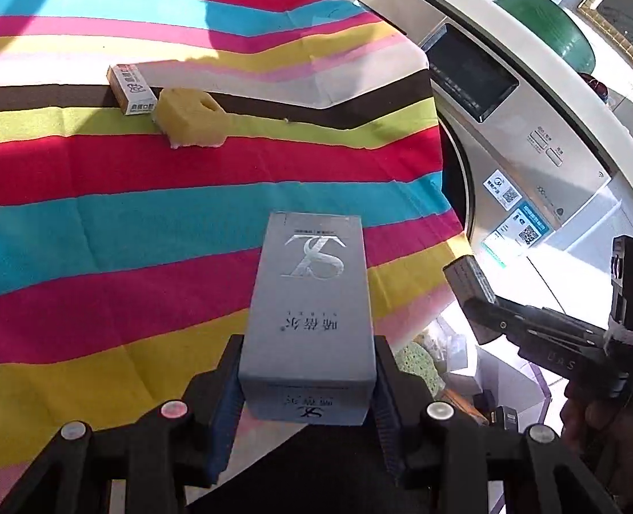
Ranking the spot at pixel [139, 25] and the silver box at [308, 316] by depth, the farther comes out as the spot at pixel [139, 25].
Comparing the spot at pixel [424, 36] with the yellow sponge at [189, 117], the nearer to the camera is the yellow sponge at [189, 117].
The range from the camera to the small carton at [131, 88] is 25.6 centimetres.
